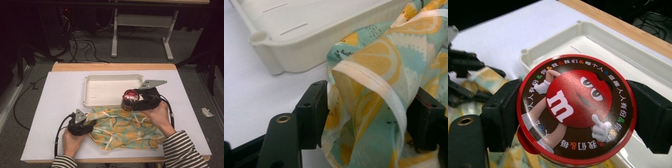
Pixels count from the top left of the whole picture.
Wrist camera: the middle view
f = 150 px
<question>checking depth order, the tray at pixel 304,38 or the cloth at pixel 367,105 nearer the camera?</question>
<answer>the cloth</answer>
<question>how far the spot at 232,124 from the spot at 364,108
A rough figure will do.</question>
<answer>11 cm</answer>
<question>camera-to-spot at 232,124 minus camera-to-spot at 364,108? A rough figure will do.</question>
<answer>6 cm</answer>
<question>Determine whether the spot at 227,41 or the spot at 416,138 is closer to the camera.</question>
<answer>the spot at 416,138</answer>
